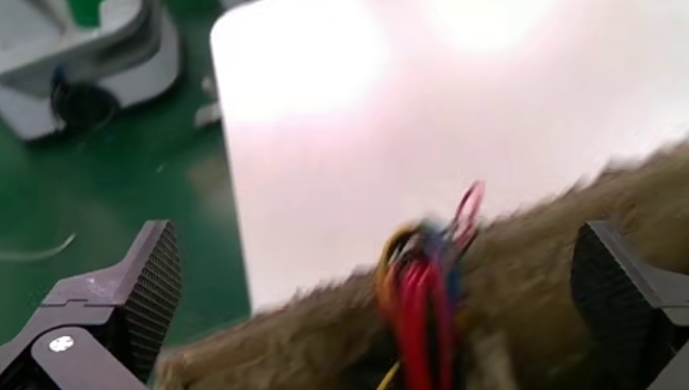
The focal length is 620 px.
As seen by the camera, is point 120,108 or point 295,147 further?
point 120,108

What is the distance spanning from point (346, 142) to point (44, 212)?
63.83 inches

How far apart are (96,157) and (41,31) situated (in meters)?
0.446

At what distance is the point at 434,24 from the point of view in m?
0.821

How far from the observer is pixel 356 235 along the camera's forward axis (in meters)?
0.629

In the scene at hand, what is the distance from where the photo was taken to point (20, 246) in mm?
1929

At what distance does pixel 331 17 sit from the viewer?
35.49 inches

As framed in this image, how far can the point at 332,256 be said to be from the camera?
2.032ft

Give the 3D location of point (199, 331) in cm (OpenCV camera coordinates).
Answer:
(-35.8, 33.7, 151.0)

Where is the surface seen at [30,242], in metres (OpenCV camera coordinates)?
(-0.996, 0.150, 1.924)

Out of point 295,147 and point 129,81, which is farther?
point 129,81

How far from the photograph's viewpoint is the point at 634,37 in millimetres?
693

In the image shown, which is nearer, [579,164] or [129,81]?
[579,164]

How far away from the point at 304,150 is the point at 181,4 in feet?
6.986

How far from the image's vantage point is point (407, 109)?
730 millimetres

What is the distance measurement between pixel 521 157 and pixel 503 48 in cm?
18.2

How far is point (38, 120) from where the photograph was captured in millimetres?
2096

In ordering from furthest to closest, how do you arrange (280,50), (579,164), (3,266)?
(3,266)
(280,50)
(579,164)

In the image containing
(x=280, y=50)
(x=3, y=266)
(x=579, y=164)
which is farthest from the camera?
(x=3, y=266)

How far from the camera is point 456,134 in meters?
0.681

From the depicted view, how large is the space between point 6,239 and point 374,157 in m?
1.722

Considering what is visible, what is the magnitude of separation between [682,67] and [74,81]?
5.965 ft

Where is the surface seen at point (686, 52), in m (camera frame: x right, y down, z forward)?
(0.362, -0.150, 0.655)
